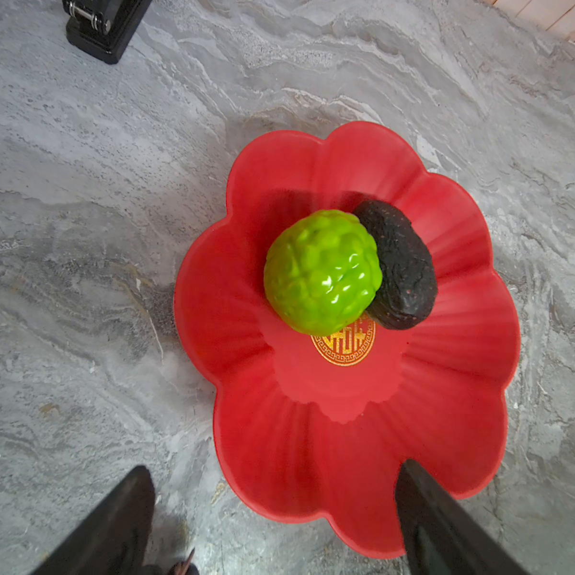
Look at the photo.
In a pixel editor, which arrow, left or right, would you hold to drag a marker placed on the stapler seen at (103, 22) over to the dark avocado?
=> Right.
In the camera view, does sliding the stapler away from the green fruit seen at (323, 276) mean moving it right or left?
=> Left.
Reading the photo row by row from the top, which of the stapler or the green fruit seen at (323, 276) would you reach first?
=> The stapler.
Would the stapler have a smaller row number than the green fruit seen at (323, 276) in an image array where row 0 is the top?
=> Yes.
